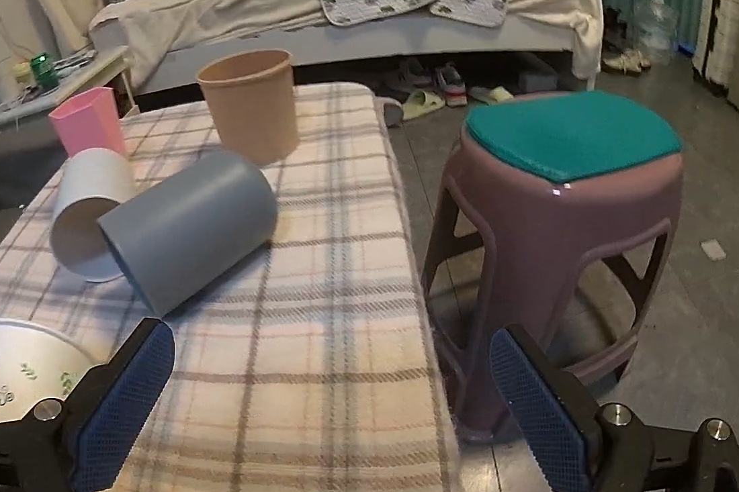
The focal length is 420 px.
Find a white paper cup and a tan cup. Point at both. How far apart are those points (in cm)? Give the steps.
White paper cup: pixel (97, 177), depth ≈ 26.2 cm
Tan cup: pixel (246, 89), depth ≈ 32.4 cm
Gap in the image plane ≈ 12.3 cm
Depth gap = 32.4 - 26.2 = 6.2 cm
Distance = √(gap in the image plane² + depth gap²) = √(12.3² + 6.2²) = 13.8 cm
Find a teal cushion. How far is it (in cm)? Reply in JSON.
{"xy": [567, 137], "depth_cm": 43.4}
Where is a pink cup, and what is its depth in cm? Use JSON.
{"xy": [85, 122], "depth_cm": 32.2}
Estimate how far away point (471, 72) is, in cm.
167.4
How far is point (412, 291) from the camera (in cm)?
23.5
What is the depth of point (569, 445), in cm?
6.2
